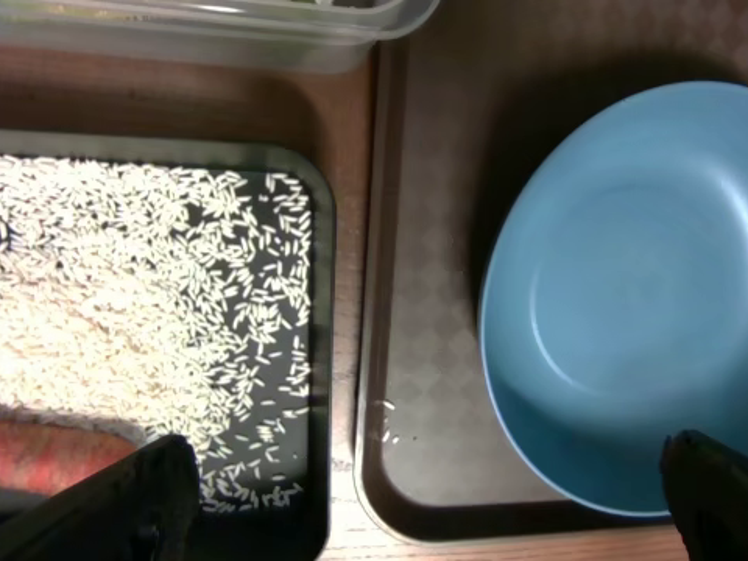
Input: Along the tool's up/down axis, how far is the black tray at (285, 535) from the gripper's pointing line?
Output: 149 millimetres down relative to the gripper axis.
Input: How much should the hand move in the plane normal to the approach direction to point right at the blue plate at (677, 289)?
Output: The alignment correction needed for the blue plate at (677, 289) in the gripper's frame is 140 millimetres to the right and 55 millimetres down.
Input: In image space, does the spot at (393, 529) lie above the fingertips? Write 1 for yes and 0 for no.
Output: 0.
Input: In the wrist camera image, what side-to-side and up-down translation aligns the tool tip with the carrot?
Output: It needs 159 millimetres to the left and 84 millimetres down.
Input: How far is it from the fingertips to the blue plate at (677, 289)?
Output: 234 millimetres in a straight line.
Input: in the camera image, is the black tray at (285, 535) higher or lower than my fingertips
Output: The black tray at (285, 535) is lower in the camera image.
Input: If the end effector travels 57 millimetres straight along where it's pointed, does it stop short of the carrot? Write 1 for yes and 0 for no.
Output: 1
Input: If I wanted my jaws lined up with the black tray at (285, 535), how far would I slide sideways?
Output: Should be 68 millimetres to the left.
